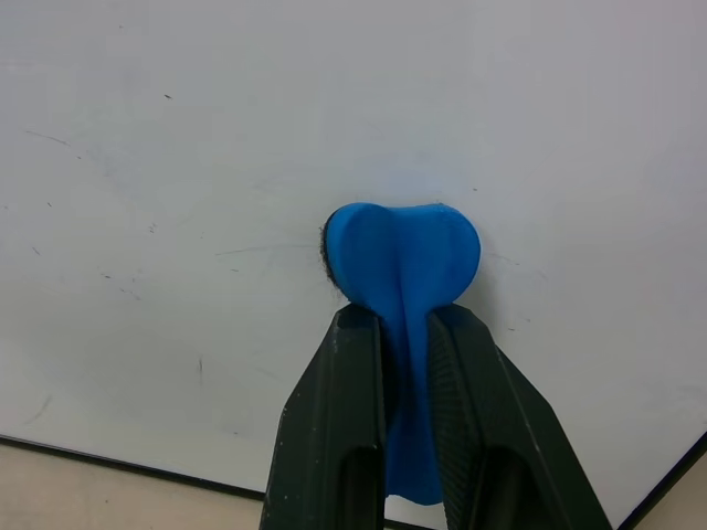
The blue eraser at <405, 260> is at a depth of 9.0 cm.
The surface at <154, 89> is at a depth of 9.3 cm.
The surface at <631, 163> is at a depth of 8.5 cm.
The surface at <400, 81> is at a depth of 8.5 cm.
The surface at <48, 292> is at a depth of 12.1 cm.
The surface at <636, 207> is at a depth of 8.8 cm.
